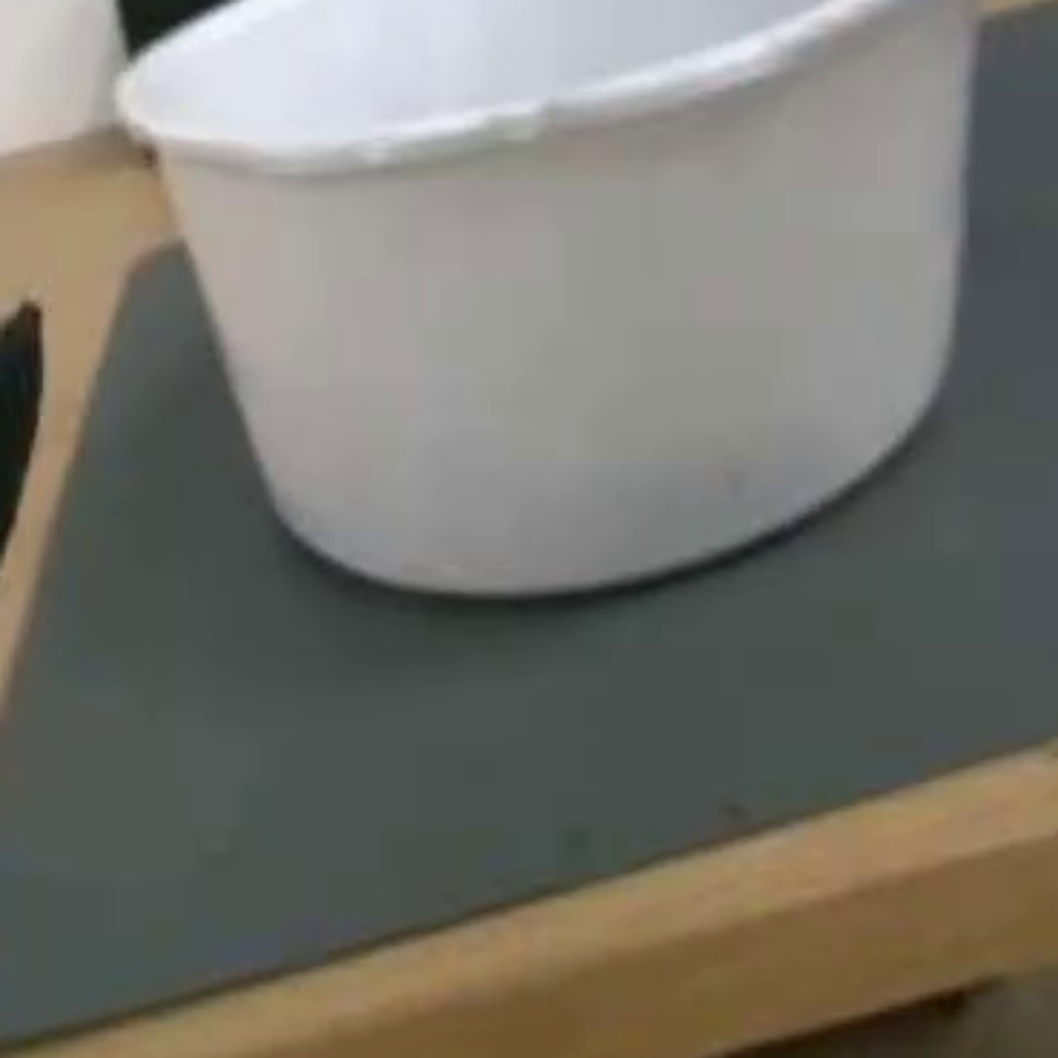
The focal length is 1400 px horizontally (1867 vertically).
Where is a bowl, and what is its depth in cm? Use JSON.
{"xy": [594, 225], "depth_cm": 27.8}
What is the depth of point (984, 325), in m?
0.38
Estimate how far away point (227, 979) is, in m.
0.25
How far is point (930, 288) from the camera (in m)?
0.33
